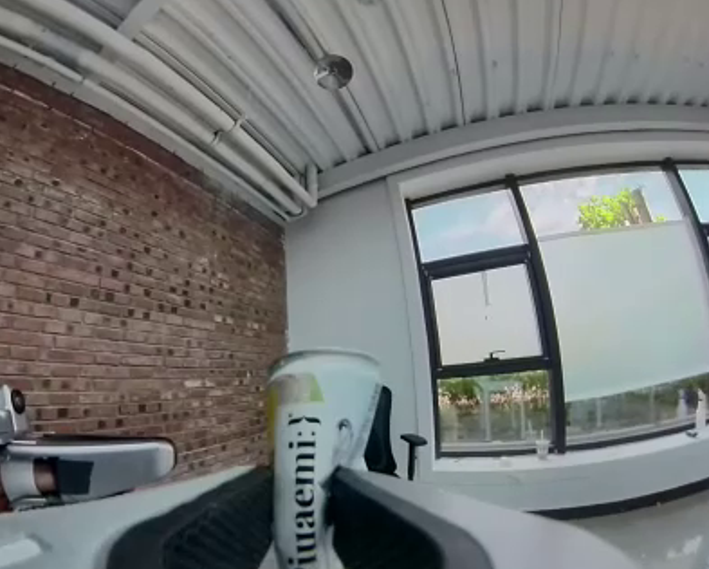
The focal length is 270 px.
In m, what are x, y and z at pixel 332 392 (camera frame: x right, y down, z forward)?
(-0.007, 0.041, 0.096)

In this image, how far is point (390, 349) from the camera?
1.912 meters

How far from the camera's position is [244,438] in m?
1.482

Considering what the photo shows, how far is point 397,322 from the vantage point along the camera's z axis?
1951mm

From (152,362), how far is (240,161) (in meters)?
1.370

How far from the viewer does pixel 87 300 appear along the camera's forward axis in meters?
0.828

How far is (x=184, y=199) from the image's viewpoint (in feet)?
4.885

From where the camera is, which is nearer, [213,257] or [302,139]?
[213,257]

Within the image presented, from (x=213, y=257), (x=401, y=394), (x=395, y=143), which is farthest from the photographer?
(x=395, y=143)

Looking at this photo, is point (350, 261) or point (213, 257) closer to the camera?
point (213, 257)

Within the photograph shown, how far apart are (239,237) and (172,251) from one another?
627 millimetres

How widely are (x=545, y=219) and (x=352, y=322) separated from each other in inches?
69.90

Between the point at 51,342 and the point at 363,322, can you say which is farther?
the point at 363,322

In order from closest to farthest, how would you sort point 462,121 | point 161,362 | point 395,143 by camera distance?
point 161,362, point 462,121, point 395,143

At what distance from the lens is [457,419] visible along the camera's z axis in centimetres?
190.0

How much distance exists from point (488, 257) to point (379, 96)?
1.409 m

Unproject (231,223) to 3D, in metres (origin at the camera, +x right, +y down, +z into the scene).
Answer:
(-0.877, -0.475, 1.862)

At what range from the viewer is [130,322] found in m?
1.003

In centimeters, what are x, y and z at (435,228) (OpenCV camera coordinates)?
(69.8, -48.6, 236.9)

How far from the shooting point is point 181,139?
1.402 metres

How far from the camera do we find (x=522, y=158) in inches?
78.45

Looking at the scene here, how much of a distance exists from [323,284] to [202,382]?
1.245 m

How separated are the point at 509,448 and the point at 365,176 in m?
2.392
